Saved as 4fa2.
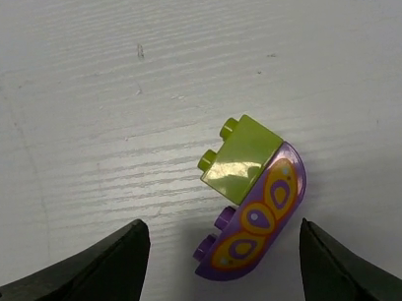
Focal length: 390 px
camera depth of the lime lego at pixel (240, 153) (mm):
152
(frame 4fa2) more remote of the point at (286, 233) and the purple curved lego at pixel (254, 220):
point at (286, 233)
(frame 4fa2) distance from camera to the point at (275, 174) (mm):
148
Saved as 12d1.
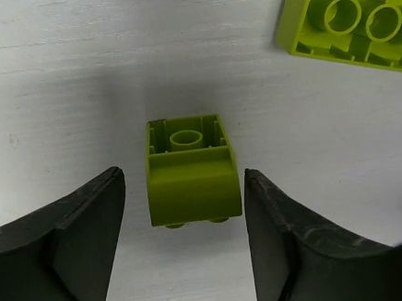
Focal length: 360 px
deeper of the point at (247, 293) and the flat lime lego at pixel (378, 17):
point at (247, 293)
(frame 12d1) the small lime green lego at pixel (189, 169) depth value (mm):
128
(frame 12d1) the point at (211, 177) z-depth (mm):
125
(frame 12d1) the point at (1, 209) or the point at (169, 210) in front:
point at (169, 210)
